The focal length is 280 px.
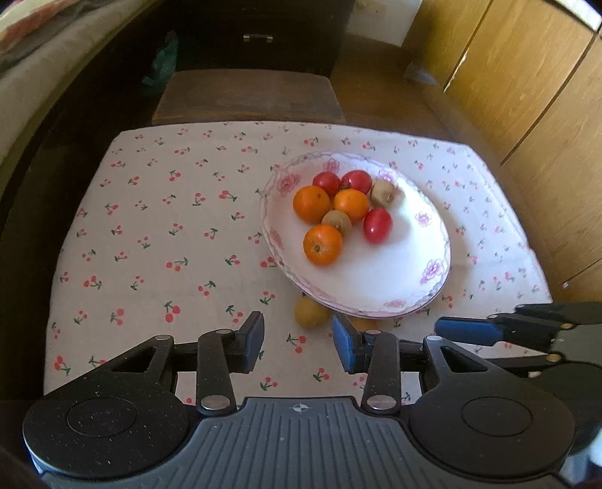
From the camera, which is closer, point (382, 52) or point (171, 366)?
point (171, 366)

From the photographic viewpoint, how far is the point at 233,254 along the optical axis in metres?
0.240

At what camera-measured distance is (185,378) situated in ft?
0.585

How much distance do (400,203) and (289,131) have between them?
0.548 feet

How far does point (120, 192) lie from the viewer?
9.76 inches

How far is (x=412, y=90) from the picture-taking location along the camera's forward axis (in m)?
1.052

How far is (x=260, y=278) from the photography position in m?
0.233

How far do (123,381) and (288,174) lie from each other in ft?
0.771

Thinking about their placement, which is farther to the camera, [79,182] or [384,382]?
[79,182]

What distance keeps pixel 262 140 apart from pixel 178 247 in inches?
6.97

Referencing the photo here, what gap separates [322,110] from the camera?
1.242 ft

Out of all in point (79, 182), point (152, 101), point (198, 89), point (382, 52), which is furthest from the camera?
point (382, 52)

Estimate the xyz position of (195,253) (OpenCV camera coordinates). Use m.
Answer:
(-0.090, -0.001, 0.232)

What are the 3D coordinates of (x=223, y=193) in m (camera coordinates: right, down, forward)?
(-0.078, -0.062, 0.275)

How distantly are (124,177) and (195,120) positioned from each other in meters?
0.128

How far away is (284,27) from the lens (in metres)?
0.665

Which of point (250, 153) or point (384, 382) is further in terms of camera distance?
point (250, 153)

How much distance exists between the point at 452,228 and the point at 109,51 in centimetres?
57.4

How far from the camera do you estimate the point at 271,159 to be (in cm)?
31.5

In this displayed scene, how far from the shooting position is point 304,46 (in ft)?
2.433

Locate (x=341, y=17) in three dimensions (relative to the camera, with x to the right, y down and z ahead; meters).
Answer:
(0.131, -0.751, 0.646)

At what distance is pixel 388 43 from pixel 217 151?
1285mm

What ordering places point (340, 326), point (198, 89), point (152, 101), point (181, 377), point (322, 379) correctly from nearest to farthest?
point (340, 326)
point (181, 377)
point (322, 379)
point (198, 89)
point (152, 101)
